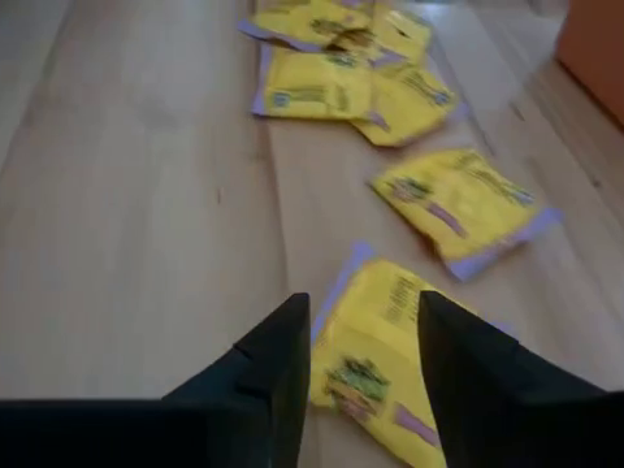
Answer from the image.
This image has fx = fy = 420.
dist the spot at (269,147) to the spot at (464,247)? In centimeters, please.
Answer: 12.2 cm
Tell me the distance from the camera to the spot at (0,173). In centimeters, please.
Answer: 21.0 cm
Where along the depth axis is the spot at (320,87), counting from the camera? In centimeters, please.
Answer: 27.0 cm
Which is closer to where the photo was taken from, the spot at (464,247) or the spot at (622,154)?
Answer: The spot at (464,247)
